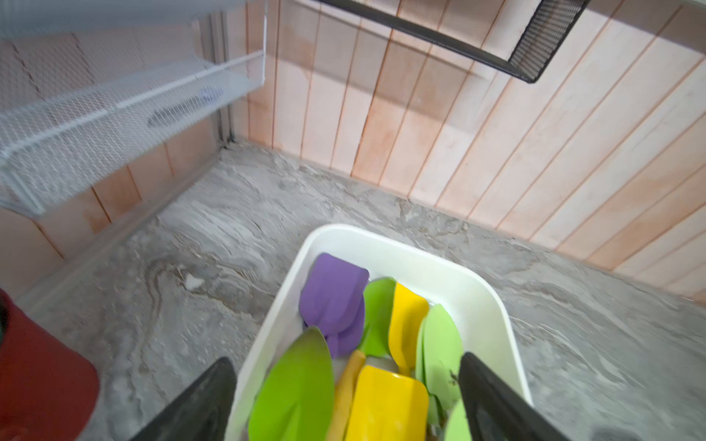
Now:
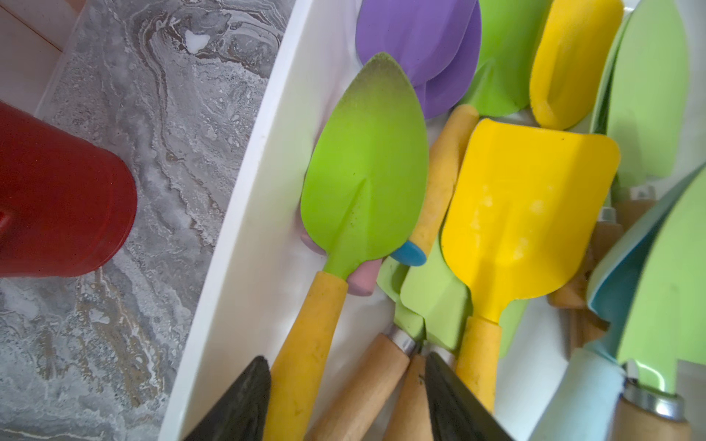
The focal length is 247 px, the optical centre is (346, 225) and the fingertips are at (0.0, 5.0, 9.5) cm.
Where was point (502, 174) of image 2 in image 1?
[377, 401]
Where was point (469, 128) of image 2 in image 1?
[358, 367]
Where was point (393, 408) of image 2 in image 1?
out of view
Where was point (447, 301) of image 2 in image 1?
out of view
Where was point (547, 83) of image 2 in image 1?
[399, 341]
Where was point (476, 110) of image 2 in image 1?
[364, 353]
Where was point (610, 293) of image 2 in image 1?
out of view
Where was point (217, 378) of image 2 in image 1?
out of view
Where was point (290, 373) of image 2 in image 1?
out of view
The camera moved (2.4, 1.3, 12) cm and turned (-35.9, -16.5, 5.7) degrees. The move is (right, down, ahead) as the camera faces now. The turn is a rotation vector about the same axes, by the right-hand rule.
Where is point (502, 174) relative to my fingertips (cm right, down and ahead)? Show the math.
In image 1: (377, 401)
Lens distortion: small
With the camera's turn undone = (377, 401) rotated by (35.9, 16.5, -5.7) degrees = (451, 221)
Shift in x = 451 - 502 = -51 px
Pixels from centre = 451 - 346 = 105 px
Depth = (focal length · move right - pixels from centre · move ahead) / shift = (247 · 2.4 - 105 · 12) / (-51) = (592.8 - 1260) / (-51) = -667.2 / (-51) = 13.1 cm
Right of the camera ≈ 8.3 cm
Down from the camera ≈ -2.5 cm
From the fingertips = (right, down, depth) - fingertips = (8.3, -2.5, 13.1) - (0.0, 5.0, 9.5) = (8.3, -7.5, 3.6) cm
Between the fingers? no
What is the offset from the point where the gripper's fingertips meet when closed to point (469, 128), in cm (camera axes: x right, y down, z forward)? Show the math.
In image 1: (358, 367)
Lens distortion: small, but non-square pixels can throw off triangulation
Depth by eye ≈ 14.0 cm
Right of the camera ≈ 6.9 cm
Down from the camera ≈ -5.2 cm
From the fingertips = (right, down, depth) - fingertips = (6.9, -5.2, 14.0) - (0.0, 5.0, 9.5) = (6.9, -10.2, 4.5) cm
Between the fingers? no
